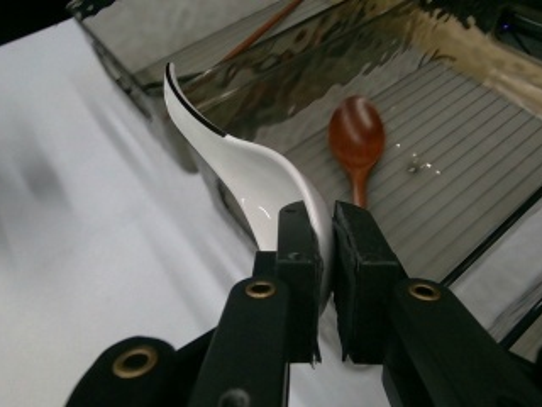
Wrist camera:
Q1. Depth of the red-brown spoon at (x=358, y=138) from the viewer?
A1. Approx. 258 millimeters.

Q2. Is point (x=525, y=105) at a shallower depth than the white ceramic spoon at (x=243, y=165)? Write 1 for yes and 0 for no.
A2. 0

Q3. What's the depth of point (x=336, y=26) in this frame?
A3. Approx. 265 millimeters.

